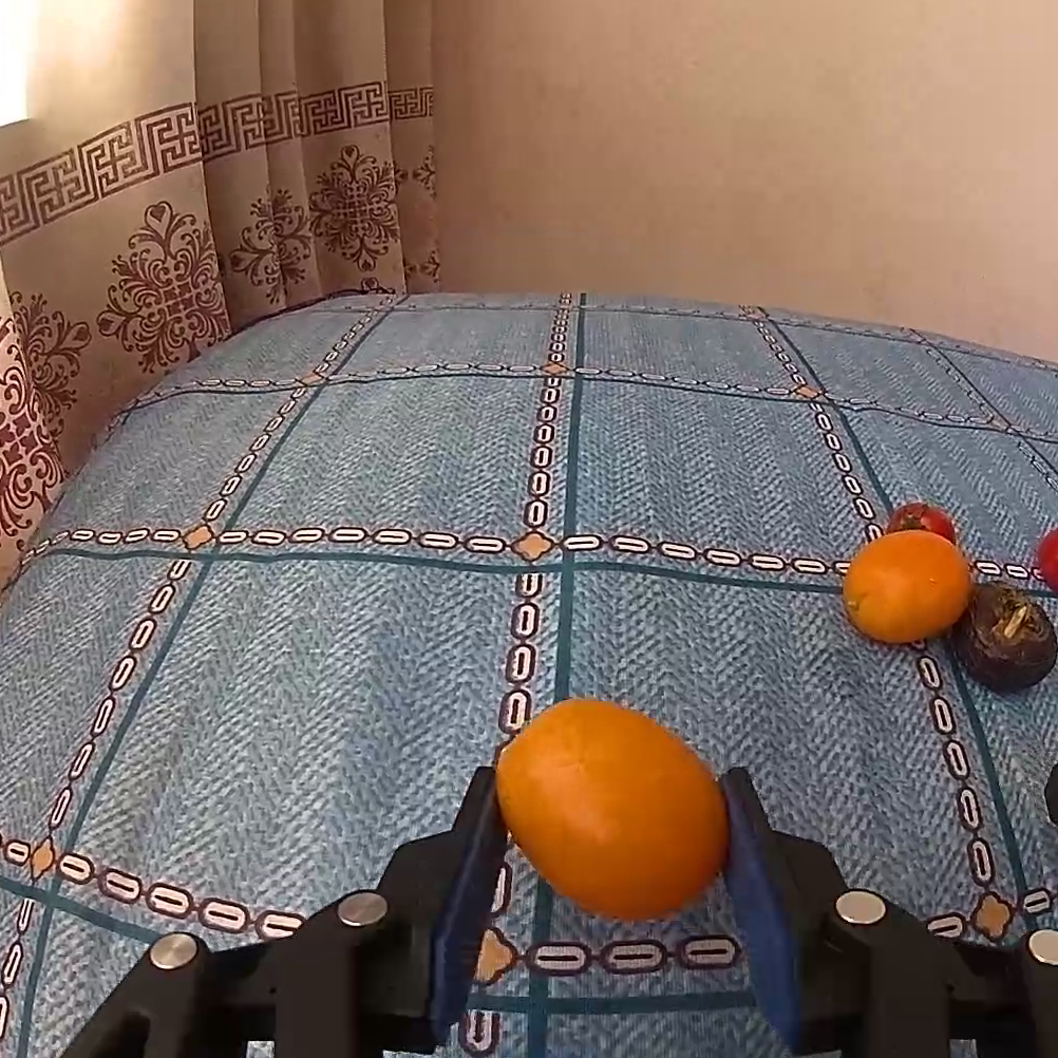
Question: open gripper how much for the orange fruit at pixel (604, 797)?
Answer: 0.042 meters.

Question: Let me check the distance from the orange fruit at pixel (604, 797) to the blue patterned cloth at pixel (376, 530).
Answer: 0.148 meters.

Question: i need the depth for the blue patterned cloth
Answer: 0.212 meters.

